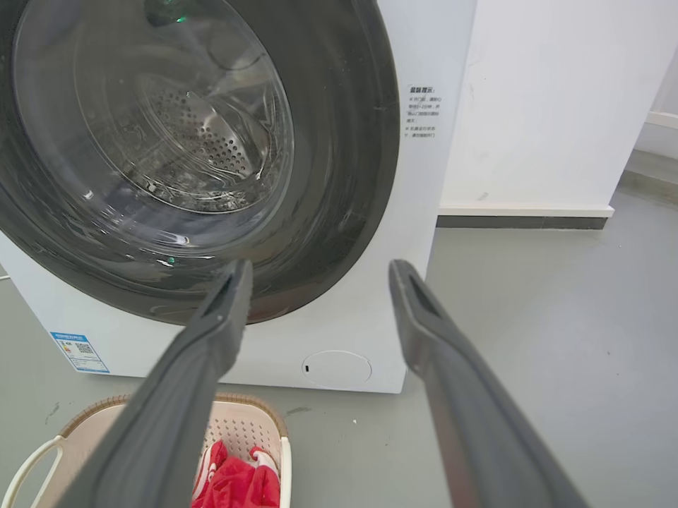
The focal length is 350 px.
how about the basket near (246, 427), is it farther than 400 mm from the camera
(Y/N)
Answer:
Y.
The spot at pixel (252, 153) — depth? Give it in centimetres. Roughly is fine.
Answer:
41 cm.
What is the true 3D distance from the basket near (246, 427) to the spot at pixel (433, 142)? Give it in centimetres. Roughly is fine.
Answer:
45 cm.
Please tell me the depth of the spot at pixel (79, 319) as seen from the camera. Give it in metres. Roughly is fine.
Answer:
0.54 m.
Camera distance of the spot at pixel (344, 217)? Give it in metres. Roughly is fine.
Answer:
0.36 m.
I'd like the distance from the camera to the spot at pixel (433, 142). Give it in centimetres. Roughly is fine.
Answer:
35 cm.
